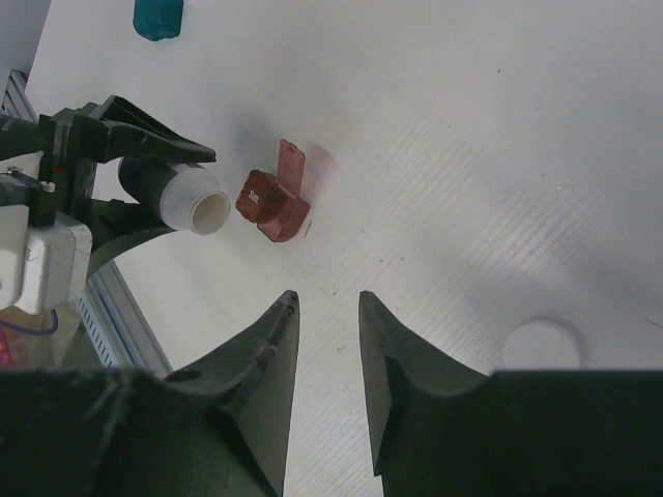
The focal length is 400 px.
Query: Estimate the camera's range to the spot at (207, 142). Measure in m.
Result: About 0.400 metres
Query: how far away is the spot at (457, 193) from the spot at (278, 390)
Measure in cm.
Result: About 20.3 centimetres
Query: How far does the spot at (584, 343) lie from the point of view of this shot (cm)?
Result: About 21.9 centimetres
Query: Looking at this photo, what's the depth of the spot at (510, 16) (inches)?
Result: About 9.4 inches
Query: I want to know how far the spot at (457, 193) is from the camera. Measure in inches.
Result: About 10.2 inches
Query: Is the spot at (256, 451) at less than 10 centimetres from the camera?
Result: Yes
